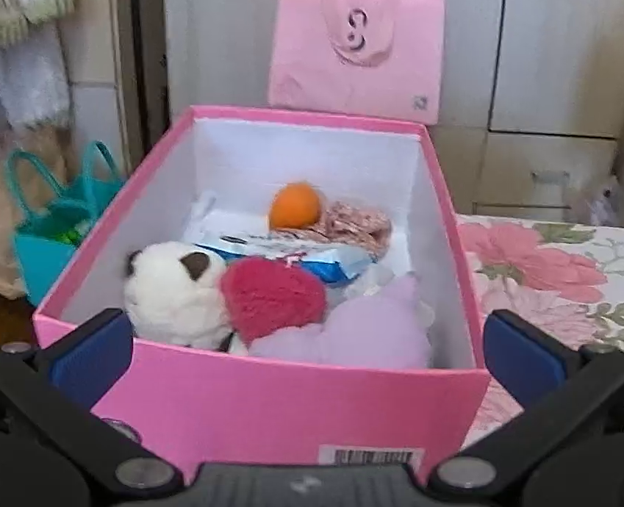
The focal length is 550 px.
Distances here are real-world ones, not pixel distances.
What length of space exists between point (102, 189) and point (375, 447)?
1037 millimetres

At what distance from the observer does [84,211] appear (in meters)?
1.101

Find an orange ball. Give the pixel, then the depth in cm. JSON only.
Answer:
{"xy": [295, 206], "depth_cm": 46.2}

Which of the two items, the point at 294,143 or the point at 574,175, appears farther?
the point at 574,175

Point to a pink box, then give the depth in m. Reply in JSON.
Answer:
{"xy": [295, 413], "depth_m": 0.233}

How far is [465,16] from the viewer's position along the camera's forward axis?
1.004 meters

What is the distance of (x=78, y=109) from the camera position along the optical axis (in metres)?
1.275

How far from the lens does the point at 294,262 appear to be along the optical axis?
1.194ft

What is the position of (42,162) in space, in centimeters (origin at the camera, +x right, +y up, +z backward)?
(-62.6, 19.8, -115.5)

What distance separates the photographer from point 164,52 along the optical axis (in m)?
1.179

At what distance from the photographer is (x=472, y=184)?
3.993ft

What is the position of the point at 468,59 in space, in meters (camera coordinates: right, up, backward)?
(0.328, 0.395, -1.054)

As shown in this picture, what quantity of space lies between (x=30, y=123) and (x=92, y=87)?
0.183 m

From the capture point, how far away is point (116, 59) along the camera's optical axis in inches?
47.15

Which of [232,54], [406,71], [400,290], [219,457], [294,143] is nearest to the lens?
[219,457]

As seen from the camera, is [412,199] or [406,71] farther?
[406,71]

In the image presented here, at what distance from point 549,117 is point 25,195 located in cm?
117.6

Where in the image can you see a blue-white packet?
(298, 253)

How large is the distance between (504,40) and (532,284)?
30.36 inches

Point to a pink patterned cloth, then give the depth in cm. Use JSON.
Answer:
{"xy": [357, 221], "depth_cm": 45.1}

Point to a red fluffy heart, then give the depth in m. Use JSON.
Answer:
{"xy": [273, 294], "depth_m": 0.323}

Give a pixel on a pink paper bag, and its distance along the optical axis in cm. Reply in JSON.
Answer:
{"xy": [357, 56], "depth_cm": 94.6}

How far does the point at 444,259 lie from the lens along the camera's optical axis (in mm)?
330
